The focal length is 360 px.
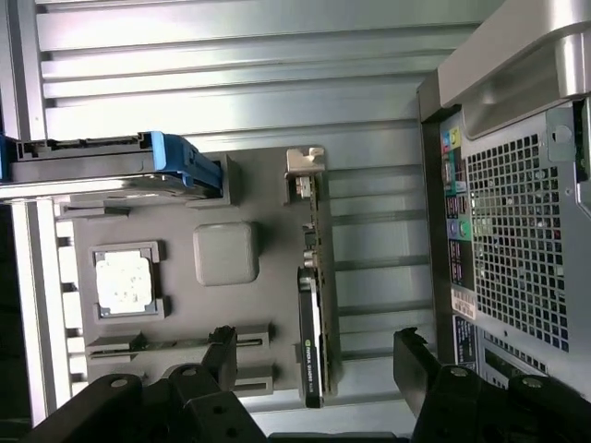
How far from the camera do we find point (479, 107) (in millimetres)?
246

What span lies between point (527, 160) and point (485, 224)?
59 mm

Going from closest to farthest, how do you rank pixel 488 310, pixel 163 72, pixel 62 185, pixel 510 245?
pixel 62 185 < pixel 510 245 < pixel 488 310 < pixel 163 72

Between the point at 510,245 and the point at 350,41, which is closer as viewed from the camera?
the point at 510,245

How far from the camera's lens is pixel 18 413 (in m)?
1.188

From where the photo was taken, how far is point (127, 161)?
0.515ft

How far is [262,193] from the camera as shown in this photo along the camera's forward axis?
307 millimetres

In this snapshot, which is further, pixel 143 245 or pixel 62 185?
pixel 143 245

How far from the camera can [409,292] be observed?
1.035 ft

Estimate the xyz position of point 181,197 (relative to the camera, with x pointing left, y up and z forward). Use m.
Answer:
(0.075, 0.019, 0.240)

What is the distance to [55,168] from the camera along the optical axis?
0.157m

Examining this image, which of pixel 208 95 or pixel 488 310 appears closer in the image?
pixel 488 310

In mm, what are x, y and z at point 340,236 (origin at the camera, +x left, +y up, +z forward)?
(-39, -9, 315)

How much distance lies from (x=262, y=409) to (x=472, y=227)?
0.231 meters

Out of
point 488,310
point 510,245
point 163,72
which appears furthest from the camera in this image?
point 163,72

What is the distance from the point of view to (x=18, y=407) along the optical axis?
3.894 ft

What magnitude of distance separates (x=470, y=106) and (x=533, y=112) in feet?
0.244

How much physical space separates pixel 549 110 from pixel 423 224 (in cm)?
15.7

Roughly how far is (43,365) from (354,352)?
269mm

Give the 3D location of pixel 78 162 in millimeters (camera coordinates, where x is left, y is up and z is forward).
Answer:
(94, 28, 157)

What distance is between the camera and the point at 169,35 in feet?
1.011

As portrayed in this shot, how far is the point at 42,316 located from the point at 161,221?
0.135 meters

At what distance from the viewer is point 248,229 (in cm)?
16.9
